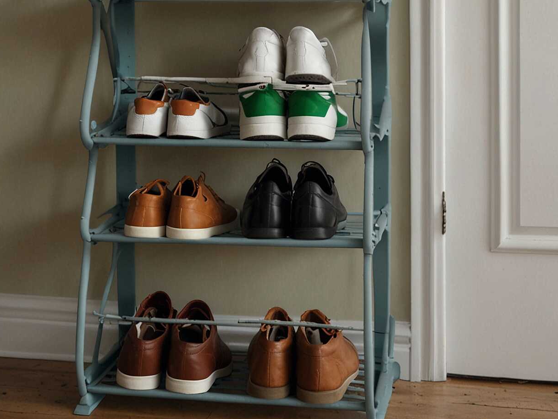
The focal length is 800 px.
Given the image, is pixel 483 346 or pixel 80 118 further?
pixel 483 346

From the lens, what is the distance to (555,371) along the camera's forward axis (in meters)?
2.11

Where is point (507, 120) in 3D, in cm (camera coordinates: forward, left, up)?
(206, -58, 23)

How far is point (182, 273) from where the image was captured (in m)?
2.20

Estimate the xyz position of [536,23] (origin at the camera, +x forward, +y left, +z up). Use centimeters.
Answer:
(202, -64, 46)

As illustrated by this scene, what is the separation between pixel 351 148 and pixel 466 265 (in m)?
0.56

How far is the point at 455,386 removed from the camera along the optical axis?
209 cm

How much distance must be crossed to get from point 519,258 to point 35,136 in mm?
1344

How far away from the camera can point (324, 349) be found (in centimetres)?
176

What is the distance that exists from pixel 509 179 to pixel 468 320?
380 millimetres

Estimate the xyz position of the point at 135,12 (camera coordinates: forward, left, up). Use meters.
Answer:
(2.11, 0.39, 0.53)

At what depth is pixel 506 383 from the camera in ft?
6.96

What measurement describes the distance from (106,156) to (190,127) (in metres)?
0.50

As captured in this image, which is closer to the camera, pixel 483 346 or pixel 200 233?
pixel 200 233

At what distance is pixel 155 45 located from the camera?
2126mm

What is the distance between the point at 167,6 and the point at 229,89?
0.93 ft

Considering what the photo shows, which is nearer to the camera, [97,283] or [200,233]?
[200,233]

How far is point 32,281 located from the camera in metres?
2.25

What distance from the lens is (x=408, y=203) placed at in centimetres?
211

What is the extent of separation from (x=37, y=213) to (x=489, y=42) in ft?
4.27

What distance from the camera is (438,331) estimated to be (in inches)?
83.4
